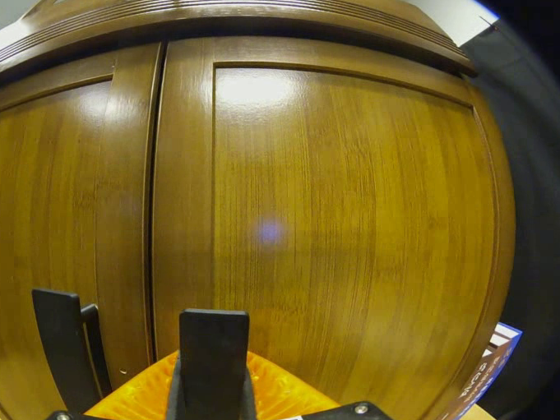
When the spot at (233, 99) and the dark flat handle near (214, 355) are compared by camera distance, the farther is the spot at (233, 99).
Seen from the camera, the spot at (302, 152) lies at a depth of 146 mm.
The camera sees the spot at (146, 180) at a depth of 131 mm.
The distance from the camera to the spot at (71, 73) comes out to 127 mm.
